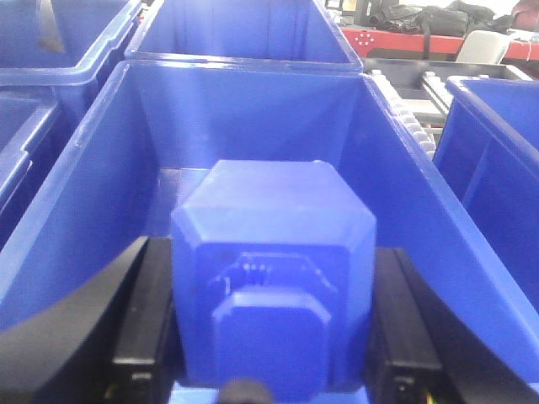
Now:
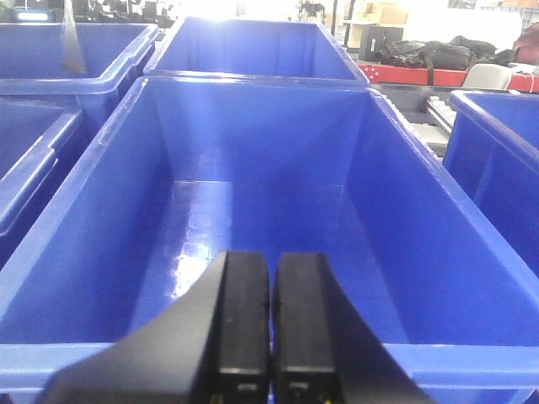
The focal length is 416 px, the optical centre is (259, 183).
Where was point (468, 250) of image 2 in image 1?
[459, 263]
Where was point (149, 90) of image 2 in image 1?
[131, 77]
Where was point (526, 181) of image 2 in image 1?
[521, 179]
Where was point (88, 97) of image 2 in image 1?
[65, 88]
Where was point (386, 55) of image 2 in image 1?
[382, 20]
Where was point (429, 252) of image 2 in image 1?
[419, 257]
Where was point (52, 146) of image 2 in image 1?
[26, 148]
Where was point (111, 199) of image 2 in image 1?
[91, 203]
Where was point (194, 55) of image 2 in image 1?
[181, 28]
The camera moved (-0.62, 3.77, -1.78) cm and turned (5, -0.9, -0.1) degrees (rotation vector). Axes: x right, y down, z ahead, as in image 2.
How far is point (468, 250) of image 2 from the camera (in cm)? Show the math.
Match in image 1: (459, 263)
Lens distortion: small
With the camera's turn undone = (459, 263) rotated by (-5, 0.9, 0.1) degrees = (471, 303)
Shift in y = 303 - 250 = 53 px
Pixels from centre = 303 - 183 = 120 px
Depth = (focal length * move down - pixels from centre * move ahead) / shift = (416 * 3.77 - 120 * (-1.78)) / 53 = (1568.32 - (-213.6)) / 53 = 1781.92 / 53 = 33.6 cm
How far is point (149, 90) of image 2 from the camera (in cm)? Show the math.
Match in image 1: (131, 77)
Lens distortion: small
With the camera's turn undone = (131, 77) rotated by (-5, 0.9, 0.1) degrees = (141, 115)
Shift in y = 115 - 90 = 25 px
Pixels from centre = 115 - 183 = -68 px
Depth = (focal length * move down - pixels from centre * move ahead) / shift = (416 * 3.77 - (-68) * (-1.78)) / 25 = (1568.32 - 121.04) / 25 = 1447.28 / 25 = 57.9 cm
